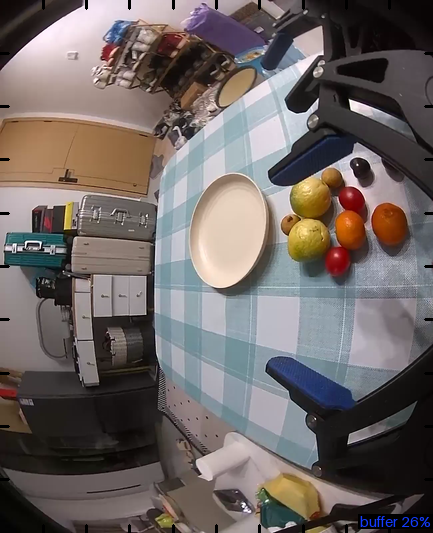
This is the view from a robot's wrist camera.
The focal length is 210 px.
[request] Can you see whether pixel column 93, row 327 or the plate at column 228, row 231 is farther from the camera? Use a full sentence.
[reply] Of pixel column 93, row 327 and the plate at column 228, row 231, the one sitting further away is pixel column 93, row 327.
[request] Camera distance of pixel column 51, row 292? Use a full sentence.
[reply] The depth of pixel column 51, row 292 is 60.2 inches.
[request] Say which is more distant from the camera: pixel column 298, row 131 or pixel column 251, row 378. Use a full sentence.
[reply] In this photo, of pixel column 298, row 131 and pixel column 251, row 378, the more distant one is pixel column 251, row 378.
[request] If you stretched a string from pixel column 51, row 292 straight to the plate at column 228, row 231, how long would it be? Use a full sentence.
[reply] The plate at column 228, row 231 lies at a distance from pixel column 51, row 292 of about 76.2 inches.
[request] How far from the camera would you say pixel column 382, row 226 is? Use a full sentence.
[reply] The range from the camera to pixel column 382, row 226 is 6.1 inches.
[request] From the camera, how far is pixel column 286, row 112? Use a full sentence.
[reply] The photo places pixel column 286, row 112 at a depth of 10.8 inches.
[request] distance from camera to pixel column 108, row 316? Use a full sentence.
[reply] The camera is separated from pixel column 108, row 316 by 67.6 inches.
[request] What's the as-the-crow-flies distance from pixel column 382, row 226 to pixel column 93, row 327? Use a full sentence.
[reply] Pixel column 382, row 226 and pixel column 93, row 327 are 87.9 inches apart.
